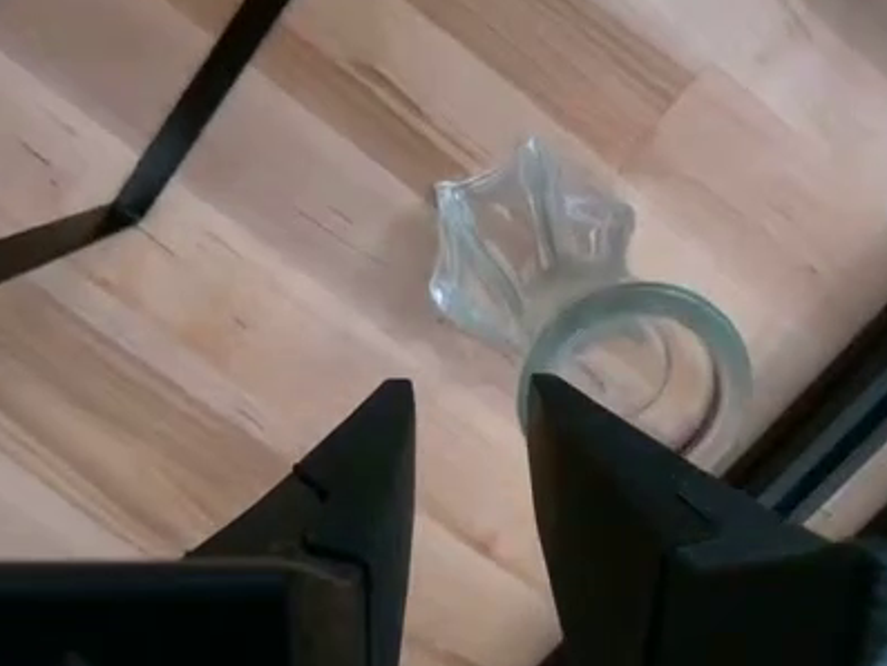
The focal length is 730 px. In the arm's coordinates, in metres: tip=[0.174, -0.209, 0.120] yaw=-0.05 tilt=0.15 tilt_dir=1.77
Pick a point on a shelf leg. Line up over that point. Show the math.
Shelf leg: pixel (222, 72)
Going straight down, the gripper lands at: (451, 256)
Error right in the image ≈ -0.072 m
Error up in the image ≈ 0.057 m
Image right, in the arm's axes = (cos(yaw), sin(yaw)) = (cos(-0.05), sin(-0.05)) = (0.999, -0.050)
Image up, in the arm's axes = (-sin(yaw), cos(yaw)) = (0.050, 0.999)
Move = error right * image right + error up * image up = -0.072 * (0.999, -0.050) + 0.057 * (0.050, 0.999) = (-0.069, 0.061) m
New position = tip + move = (0.174, -0.209) + (-0.069, 0.061) = (0.105, -0.148) m
Length of the move = sqrt((-0.069)^2 + 0.061^2) = 0.092 m
Lined up before moving (within 0.02 m)? 0.092 >= 0.02, so no
